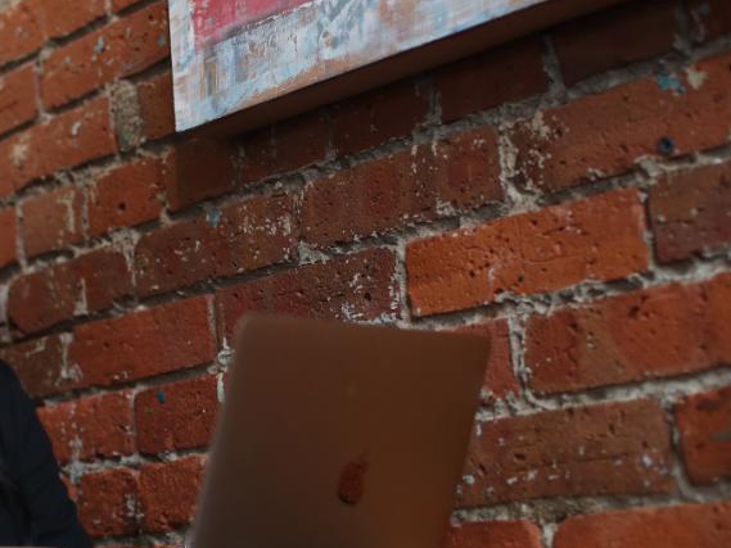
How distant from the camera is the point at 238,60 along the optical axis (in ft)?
4.59

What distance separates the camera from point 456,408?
44.7 inches

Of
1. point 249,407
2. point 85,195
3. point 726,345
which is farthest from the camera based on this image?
point 85,195

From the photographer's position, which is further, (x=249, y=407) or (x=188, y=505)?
(x=188, y=505)

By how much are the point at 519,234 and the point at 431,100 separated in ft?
0.59

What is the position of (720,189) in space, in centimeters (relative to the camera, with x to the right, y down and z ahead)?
(30, -7, 110)

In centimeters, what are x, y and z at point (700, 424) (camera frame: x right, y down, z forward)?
(29, 13, 110)

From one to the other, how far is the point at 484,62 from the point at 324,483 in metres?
0.49

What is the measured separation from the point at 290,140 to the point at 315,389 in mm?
560

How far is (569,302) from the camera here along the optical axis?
119cm

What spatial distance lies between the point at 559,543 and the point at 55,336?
0.82 meters

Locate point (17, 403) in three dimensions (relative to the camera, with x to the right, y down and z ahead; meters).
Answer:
(-0.46, 0.17, 1.62)

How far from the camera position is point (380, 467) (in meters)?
1.04

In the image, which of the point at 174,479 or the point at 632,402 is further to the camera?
the point at 174,479

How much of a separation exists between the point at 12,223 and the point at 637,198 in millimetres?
993

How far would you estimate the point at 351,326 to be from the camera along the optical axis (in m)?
0.95

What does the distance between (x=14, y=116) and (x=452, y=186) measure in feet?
2.64

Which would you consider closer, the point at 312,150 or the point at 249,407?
the point at 249,407

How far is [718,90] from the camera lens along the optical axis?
3.62 feet

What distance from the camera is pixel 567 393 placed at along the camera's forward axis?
1.19 meters

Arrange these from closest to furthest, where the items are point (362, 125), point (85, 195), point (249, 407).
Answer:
point (249, 407)
point (362, 125)
point (85, 195)

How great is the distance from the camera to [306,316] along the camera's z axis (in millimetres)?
1399

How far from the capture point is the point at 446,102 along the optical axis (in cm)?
129
